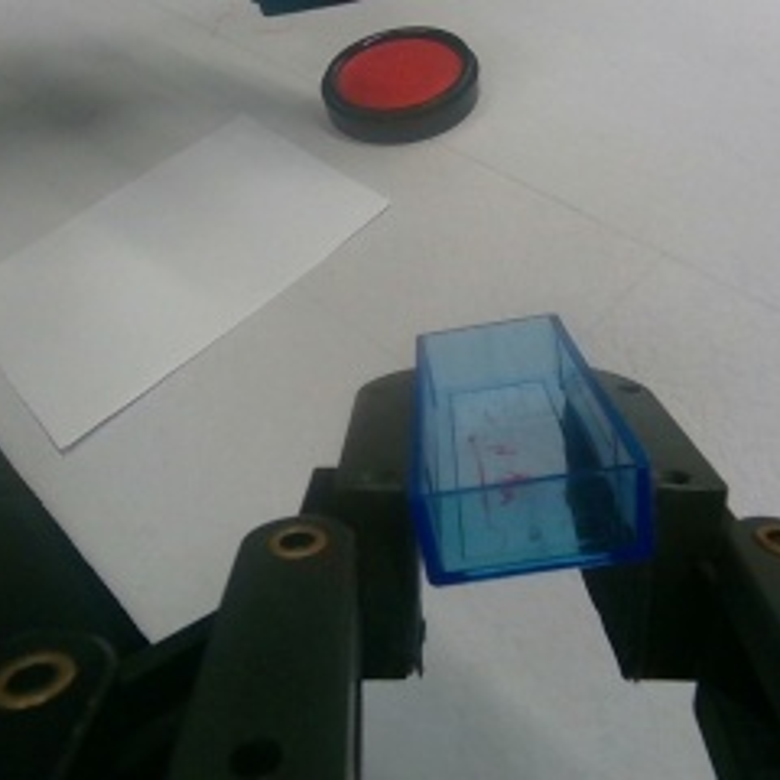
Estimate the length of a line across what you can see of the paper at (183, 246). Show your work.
Actual size: about 14.4 cm
Endpoints: (6, 372), (311, 157)
Size in pixels = sqrt((311 - 6)^2 + (372 - 157)^2) = 373 px
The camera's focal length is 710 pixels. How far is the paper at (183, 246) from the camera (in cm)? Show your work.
Depth = focal length * actual size / size in pixels = 710 * 14.4 / 373 = 27.4 cm
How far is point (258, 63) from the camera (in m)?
0.35
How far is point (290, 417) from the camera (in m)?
0.22
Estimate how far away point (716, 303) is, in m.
0.23
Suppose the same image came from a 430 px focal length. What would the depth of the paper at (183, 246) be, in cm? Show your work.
Depth = focal length * actual size / size in pixels = 430 * 14.4 / 373 = 16.6 cm
